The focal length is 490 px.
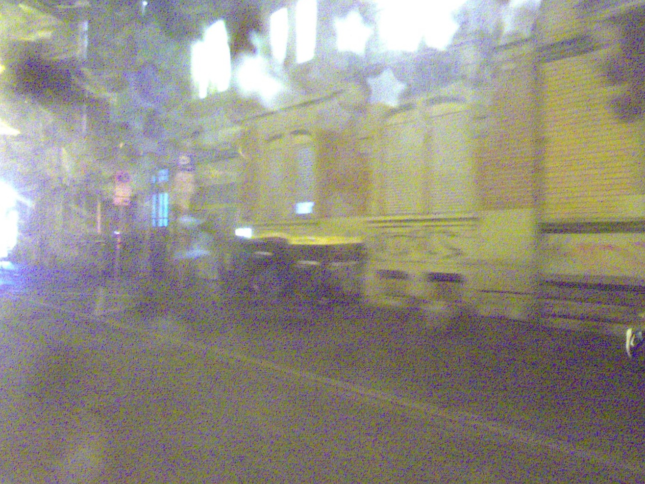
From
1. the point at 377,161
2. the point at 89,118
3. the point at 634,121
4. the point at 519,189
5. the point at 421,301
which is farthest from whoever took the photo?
the point at 89,118

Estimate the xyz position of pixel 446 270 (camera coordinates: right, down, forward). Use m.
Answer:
(2.16, 0.48, 8.32)

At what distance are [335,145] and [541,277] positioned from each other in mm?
5276

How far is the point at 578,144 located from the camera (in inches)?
267

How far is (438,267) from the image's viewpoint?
8434 mm

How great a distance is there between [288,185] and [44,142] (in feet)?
64.5

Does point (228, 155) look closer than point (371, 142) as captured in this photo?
No

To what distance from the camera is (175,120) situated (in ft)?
52.5

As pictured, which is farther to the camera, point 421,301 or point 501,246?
point 421,301

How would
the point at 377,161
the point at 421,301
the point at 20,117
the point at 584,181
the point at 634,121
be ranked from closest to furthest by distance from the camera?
the point at 634,121 < the point at 584,181 < the point at 421,301 < the point at 377,161 < the point at 20,117

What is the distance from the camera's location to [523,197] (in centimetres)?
741

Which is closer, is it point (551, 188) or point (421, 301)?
point (551, 188)

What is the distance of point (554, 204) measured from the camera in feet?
23.0

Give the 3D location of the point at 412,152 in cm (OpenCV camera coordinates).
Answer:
(176, -167, 923)

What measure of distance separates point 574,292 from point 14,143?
33.3 metres

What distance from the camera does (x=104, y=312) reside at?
989 cm

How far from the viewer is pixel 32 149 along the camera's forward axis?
2776cm

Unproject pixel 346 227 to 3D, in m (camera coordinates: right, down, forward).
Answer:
(0.52, -0.30, 10.25)

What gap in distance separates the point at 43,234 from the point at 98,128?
8.06 metres

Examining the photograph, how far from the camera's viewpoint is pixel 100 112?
20.7 meters

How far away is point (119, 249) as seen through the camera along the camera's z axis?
1735cm

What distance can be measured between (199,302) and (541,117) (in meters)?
7.74

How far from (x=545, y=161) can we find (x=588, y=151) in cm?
64
